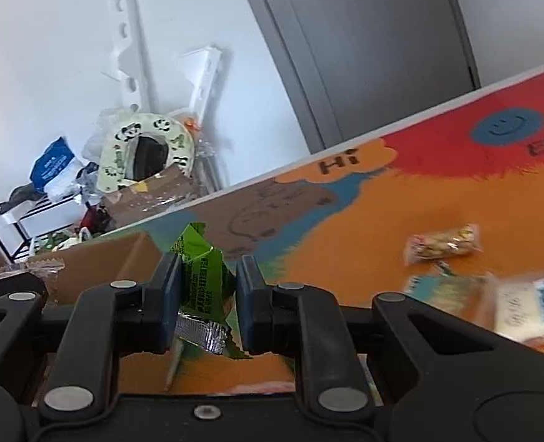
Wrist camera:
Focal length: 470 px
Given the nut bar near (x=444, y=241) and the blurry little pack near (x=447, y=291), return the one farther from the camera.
The nut bar.

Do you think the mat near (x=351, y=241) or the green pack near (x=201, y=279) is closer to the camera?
The green pack.

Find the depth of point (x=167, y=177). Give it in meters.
1.703 m.

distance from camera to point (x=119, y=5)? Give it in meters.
1.673 m.

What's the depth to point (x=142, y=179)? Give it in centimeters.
174.6 cm.

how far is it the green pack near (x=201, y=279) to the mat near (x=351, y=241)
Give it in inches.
12.0 in.

